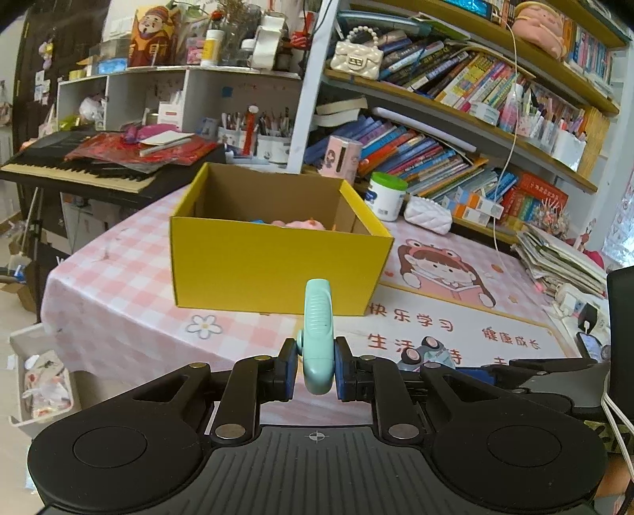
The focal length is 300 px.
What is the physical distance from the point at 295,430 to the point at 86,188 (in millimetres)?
786

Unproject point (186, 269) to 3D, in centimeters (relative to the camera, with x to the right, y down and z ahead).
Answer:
(-14.0, -0.4, 29.3)

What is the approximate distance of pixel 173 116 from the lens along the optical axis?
2.619 feet

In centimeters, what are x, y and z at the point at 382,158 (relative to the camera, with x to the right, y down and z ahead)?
(17.7, -31.9, 76.8)

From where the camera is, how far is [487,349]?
0.379 metres

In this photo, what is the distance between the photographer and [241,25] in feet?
2.150

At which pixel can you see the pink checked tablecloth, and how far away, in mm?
(119, 309), 289 mm

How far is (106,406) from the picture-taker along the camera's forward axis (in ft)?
0.189

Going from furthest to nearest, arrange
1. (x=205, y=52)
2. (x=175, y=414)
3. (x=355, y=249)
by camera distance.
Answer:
(x=205, y=52) > (x=355, y=249) > (x=175, y=414)

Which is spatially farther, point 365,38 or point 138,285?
point 365,38

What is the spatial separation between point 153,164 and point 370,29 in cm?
62.4

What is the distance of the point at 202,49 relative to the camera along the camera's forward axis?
668 millimetres

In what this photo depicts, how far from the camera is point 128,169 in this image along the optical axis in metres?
0.559

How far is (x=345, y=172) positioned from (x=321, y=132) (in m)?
0.211

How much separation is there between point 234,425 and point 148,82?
54.60 inches

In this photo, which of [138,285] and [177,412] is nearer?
[177,412]

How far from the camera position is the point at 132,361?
32.4 cm

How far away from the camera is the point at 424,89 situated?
666 millimetres
